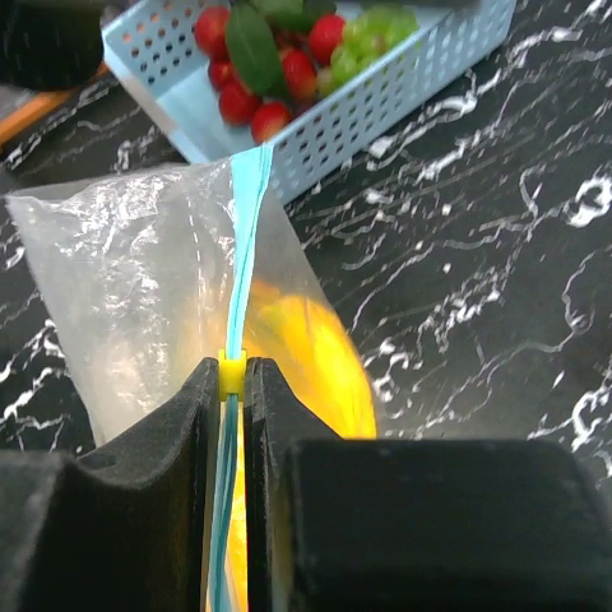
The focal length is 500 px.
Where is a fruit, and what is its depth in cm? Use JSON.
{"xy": [272, 115], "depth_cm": 40.6}
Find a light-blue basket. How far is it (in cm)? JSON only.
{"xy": [153, 56], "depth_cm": 45.6}
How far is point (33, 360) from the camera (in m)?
0.418
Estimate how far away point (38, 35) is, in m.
0.229
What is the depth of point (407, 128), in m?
0.412
